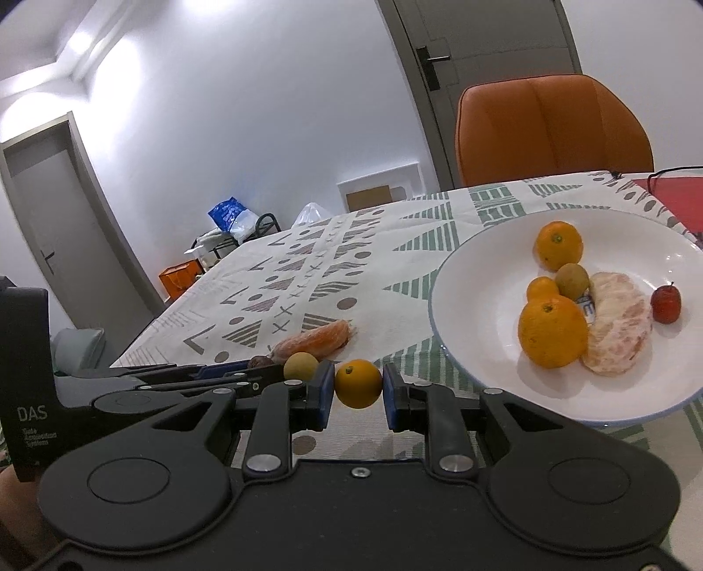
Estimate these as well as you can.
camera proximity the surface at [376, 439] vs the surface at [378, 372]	surface at [378, 372]
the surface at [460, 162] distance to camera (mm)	577
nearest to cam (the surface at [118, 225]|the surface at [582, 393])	surface at [582, 393]
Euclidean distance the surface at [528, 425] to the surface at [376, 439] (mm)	113
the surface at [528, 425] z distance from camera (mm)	71
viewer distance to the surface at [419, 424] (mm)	92
